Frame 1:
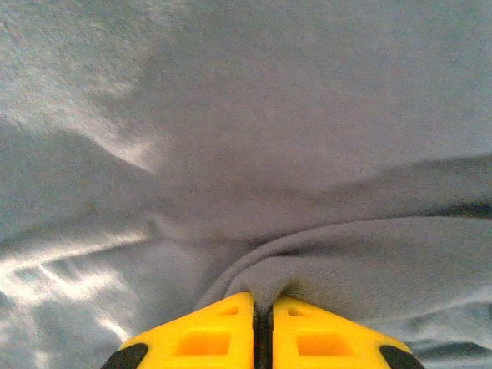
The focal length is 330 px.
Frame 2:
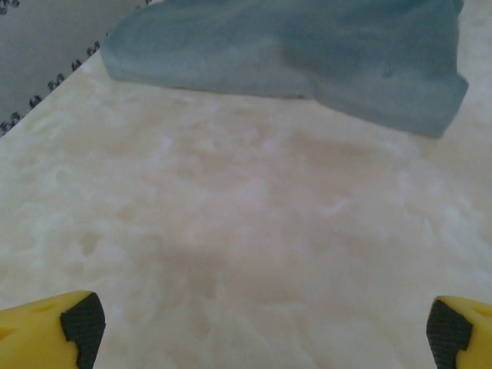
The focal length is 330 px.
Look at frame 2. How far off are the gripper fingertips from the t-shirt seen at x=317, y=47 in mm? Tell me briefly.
Roughly 175 millimetres.
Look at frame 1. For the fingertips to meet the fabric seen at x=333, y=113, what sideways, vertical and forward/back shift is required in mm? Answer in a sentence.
22 millimetres right, 48 millimetres up and 37 millimetres forward to get there.
